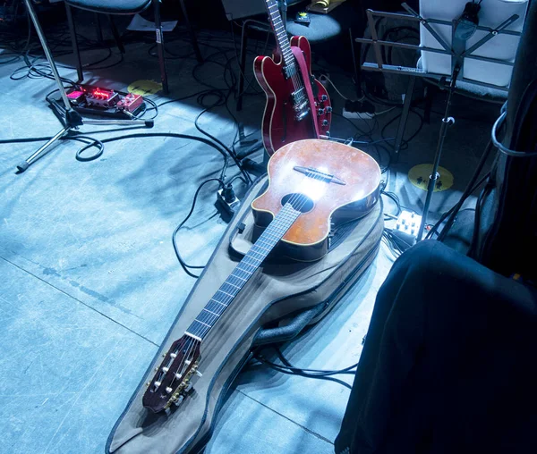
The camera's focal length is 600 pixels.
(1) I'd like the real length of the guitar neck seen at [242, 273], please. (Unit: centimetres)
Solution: About 40.7 centimetres.
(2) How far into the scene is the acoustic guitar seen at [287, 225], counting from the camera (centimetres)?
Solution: About 154.8 centimetres.
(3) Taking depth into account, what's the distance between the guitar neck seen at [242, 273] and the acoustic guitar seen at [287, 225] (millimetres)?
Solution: About 174 millimetres.
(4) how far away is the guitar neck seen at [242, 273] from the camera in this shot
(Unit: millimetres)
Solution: About 1491 millimetres.
